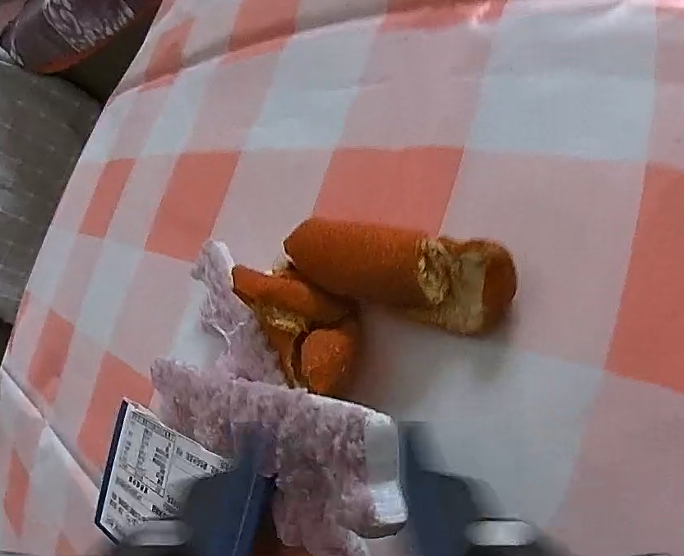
For this photo, is the spot at (x=135, y=429) or the spot at (x=329, y=54) closer to the camera?
A: the spot at (x=135, y=429)
B: the spot at (x=329, y=54)
Answer: A
Which is the more faraway one, the spot at (x=630, y=274) or the spot at (x=229, y=495)?
A: the spot at (x=630, y=274)
B: the spot at (x=229, y=495)
Answer: A
From the camera's point of view, is the spot at (x=171, y=289) or the spot at (x=127, y=189) farther away?
A: the spot at (x=127, y=189)
B: the spot at (x=171, y=289)
Answer: A
